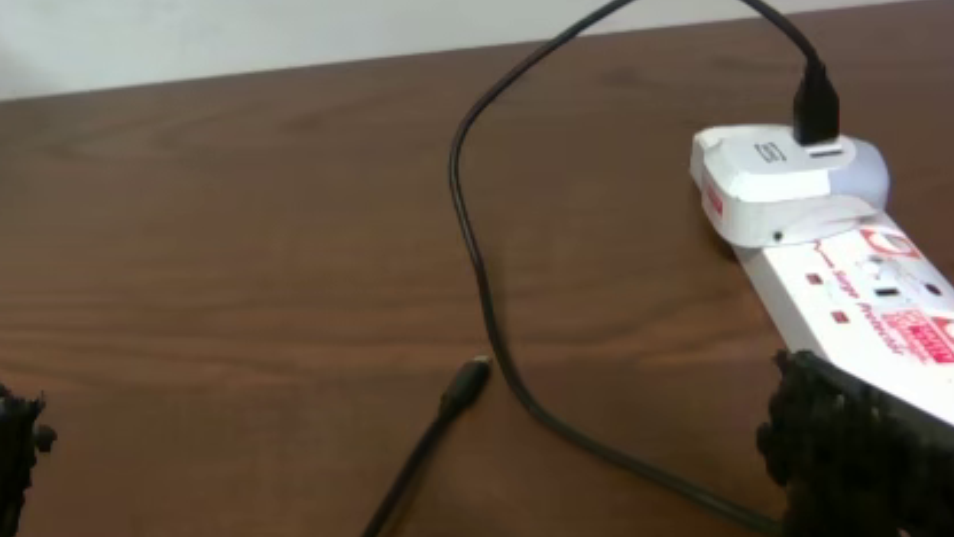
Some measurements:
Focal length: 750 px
To reach the white adapter at column 858, row 299, the hand has to go right.
Looking down the gripper's axis, the fingertips are behind the white adapter at column 858, row 299 by 16.9 cm.
